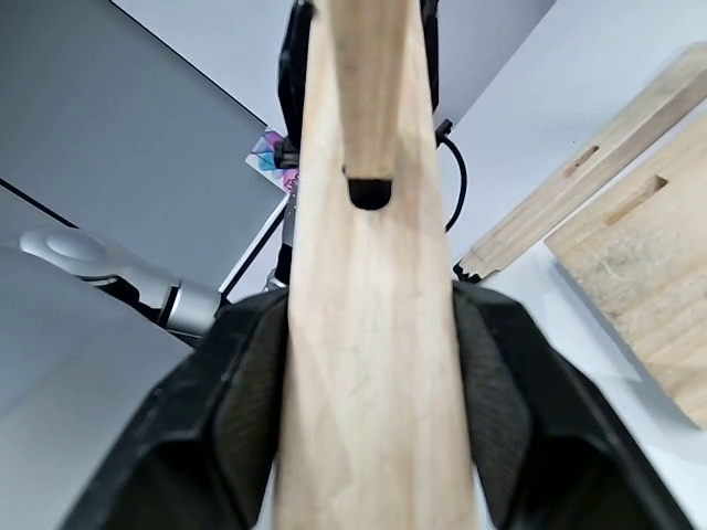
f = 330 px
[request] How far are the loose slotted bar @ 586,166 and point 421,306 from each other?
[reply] Roughly 27 cm in a straight line.
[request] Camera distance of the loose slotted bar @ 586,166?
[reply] Roughly 27 cm.
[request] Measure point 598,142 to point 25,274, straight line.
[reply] 43 cm
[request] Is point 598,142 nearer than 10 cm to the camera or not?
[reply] No.
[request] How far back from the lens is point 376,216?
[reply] About 9 cm.
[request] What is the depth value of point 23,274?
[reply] I'd say 22 cm.
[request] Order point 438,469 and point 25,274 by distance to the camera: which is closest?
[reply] The nearer one is point 438,469.
